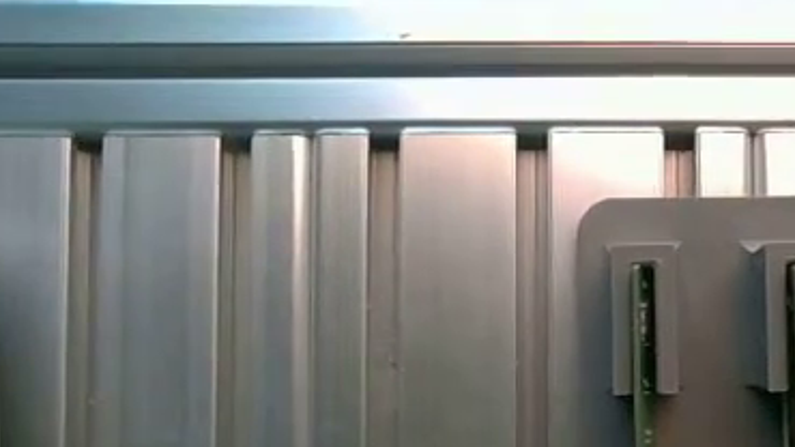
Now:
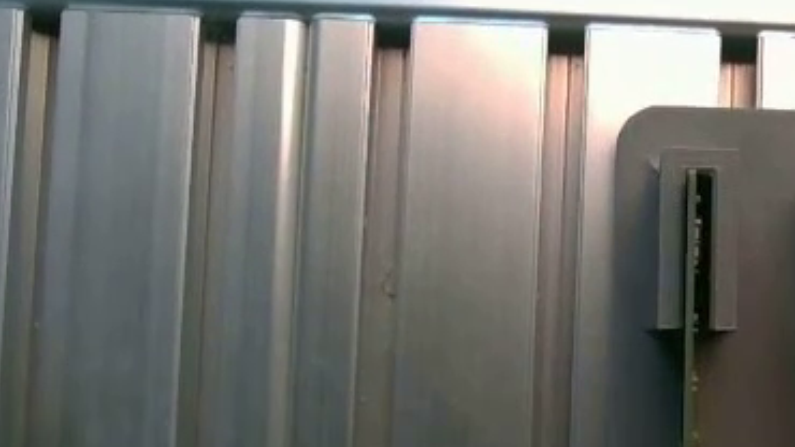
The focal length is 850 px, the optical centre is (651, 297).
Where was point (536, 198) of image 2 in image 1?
[512, 279]
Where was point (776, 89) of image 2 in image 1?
[712, 175]
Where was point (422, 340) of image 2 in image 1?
[420, 404]
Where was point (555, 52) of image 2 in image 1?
[523, 149]
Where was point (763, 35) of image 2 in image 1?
[700, 130]
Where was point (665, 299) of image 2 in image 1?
[617, 370]
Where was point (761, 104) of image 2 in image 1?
[700, 188]
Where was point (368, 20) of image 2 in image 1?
[363, 133]
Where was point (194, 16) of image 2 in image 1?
[215, 135]
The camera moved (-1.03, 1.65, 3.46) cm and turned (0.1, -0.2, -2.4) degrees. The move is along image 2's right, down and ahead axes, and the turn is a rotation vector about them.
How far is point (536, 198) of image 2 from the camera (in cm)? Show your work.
Match in image 1: (512, 279)
Lens distortion: small
Without the rotation = (512, 279) rotated by (-0.1, 0.2, 2.4) degrees = (516, 275)
Parallax in y = 275 - 198 = 77 px
Pixels from centre = 275 - 297 = -22 px
Depth = (focal length · move down - pixels from centre · move ahead) / parallax = (850 · 1.65 - (-22) · 3.46) / 77 = (1402.5 - (-76.12)) / 77 = 1478.62 / 77 = 19.2 cm
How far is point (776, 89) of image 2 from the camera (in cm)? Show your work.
Match in image 1: (712, 175)
Lens distortion: small
Without the rotation = (712, 175) rotated by (-0.1, 0.2, 2.4) degrees = (720, 179)
Parallax in y = 179 - 89 = 90 px
Pixels from centre = 179 - 297 = -118 px
Depth = (focal length · move down - pixels from centre · move ahead) / parallax = (850 · 1.65 - (-118) · 3.46) / 90 = (1402.5 - (-408.28)) / 90 = 1810.78 / 90 = 20.1 cm
